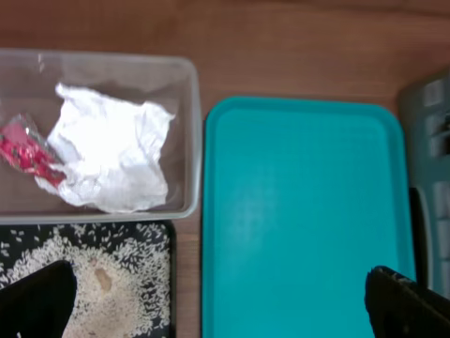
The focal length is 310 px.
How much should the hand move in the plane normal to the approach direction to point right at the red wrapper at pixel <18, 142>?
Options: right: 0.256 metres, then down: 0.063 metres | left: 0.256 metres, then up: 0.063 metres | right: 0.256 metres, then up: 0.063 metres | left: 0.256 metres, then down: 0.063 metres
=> left: 0.256 metres, then down: 0.063 metres
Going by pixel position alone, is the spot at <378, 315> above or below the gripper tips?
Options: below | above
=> below
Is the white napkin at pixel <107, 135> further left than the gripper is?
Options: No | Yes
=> Yes
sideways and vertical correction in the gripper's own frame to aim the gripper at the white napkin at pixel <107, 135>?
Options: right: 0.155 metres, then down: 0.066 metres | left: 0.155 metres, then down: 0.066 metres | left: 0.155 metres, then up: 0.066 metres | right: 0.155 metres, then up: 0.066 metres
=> left: 0.155 metres, then down: 0.066 metres
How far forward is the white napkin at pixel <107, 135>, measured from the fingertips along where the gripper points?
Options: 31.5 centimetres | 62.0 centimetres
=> 31.5 centimetres
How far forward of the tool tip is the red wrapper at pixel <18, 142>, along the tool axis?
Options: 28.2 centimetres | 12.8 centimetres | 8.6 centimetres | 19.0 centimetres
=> 28.2 centimetres
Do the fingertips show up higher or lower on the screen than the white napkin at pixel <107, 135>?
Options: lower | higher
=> lower
